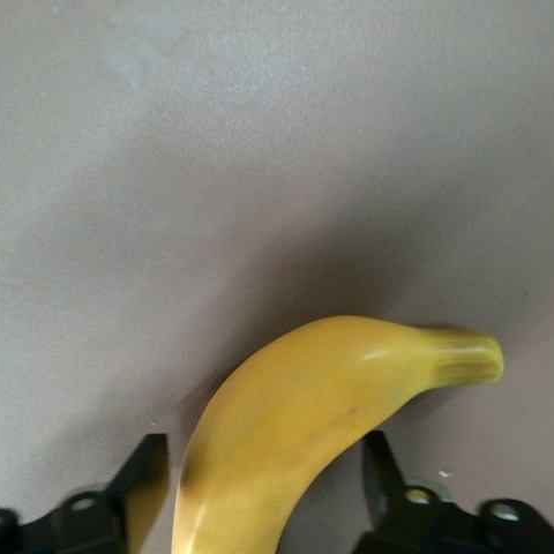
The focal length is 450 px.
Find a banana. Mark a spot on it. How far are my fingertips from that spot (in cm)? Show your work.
Where the fingertips would meet: pixel (266, 451), depth ≈ 16.4 cm
Banana: pixel (312, 391), depth ≈ 12.2 cm
Ahead = object depth - fingertip depth = 12.2 - 16.4 = -4.2 cm
Right of the fingertips ≈ 1.5 cm
Down from the fingertips ≈ -3.2 cm
Total distance = √(ahead² + right² + down²) = √((-4.2)² + 1.5² + (-3.2)²) = 5.5 cm
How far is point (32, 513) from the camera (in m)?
0.159
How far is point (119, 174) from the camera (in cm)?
13.4
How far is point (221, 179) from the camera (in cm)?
13.7
